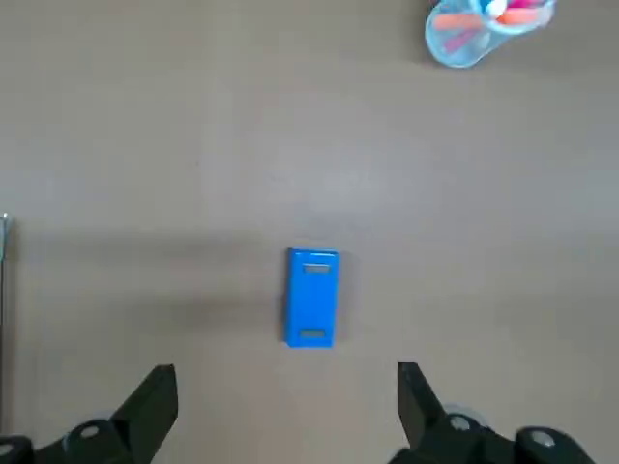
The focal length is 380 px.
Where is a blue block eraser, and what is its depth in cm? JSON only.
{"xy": [312, 268], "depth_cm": 40.7}
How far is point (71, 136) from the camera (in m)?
0.403
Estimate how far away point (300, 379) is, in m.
0.445
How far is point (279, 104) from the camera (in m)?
0.424
